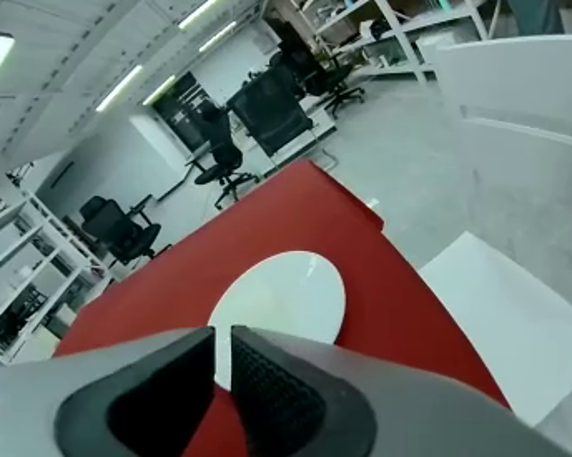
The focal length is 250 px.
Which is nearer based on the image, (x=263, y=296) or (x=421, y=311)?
(x=421, y=311)

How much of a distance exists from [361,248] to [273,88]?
1800 millimetres

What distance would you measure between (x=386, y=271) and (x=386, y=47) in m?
3.331

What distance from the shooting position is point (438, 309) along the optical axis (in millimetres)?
159

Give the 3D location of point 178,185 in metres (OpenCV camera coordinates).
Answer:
(-2.031, -0.822, 4.443)

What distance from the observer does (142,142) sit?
401.3 centimetres

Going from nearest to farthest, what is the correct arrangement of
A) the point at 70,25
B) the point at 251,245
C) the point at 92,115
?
the point at 251,245
the point at 70,25
the point at 92,115

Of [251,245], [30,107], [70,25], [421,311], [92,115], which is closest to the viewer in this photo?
[421,311]

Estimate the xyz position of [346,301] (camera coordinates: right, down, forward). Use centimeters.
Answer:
(4.9, 5.8, 20.2)

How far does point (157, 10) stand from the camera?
103.04 inches

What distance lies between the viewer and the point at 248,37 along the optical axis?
3.895 metres

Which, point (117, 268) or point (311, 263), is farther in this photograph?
point (117, 268)

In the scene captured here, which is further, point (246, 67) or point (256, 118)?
point (246, 67)

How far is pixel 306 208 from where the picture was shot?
339 millimetres

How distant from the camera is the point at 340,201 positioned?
1.006 feet

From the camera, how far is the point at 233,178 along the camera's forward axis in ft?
9.920

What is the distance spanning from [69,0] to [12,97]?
1.191 meters

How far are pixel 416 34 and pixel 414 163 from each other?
1416mm

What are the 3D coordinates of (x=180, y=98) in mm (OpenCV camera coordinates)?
(-1893, -2432, 4020)

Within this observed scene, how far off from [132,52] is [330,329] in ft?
16.706

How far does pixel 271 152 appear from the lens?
6.502 feet

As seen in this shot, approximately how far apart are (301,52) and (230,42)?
6.580 ft

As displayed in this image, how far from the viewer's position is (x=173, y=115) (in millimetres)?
4101
